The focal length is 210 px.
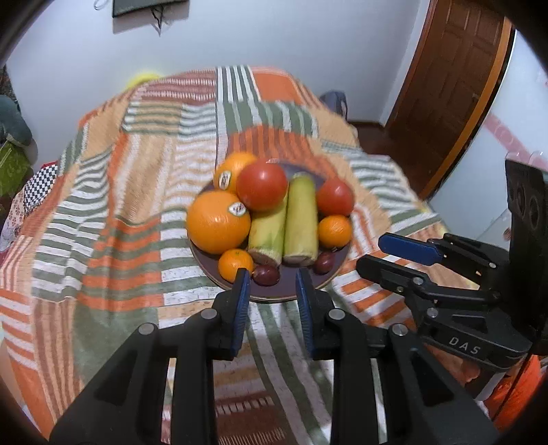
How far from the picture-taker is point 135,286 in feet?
0.591

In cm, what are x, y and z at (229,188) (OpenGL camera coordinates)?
(-4.8, 3.4, -21.9)

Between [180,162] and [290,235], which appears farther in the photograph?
[180,162]

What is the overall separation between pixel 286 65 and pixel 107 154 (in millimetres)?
1258

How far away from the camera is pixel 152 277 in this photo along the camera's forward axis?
0.188 meters

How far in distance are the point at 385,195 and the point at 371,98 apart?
184.6cm

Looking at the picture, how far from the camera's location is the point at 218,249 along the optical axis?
197mm

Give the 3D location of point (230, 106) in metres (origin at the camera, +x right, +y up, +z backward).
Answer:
(-0.096, 0.245, -0.400)

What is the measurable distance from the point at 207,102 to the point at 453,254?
1.625ft

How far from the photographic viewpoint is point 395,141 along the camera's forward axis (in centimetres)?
178.7

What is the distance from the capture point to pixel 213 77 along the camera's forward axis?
449 millimetres

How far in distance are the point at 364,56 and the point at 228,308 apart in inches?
73.75

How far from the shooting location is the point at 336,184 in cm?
22.5

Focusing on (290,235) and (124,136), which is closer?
(290,235)

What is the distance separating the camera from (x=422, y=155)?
5.058 ft

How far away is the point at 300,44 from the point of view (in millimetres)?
989

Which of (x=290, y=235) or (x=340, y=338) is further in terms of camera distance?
(x=290, y=235)

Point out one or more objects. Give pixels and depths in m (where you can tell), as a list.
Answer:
- brown door (456,85)
- patchwork bedspread (137,191): 0.247 m
- dark purple plate (274,294): 0.191 m
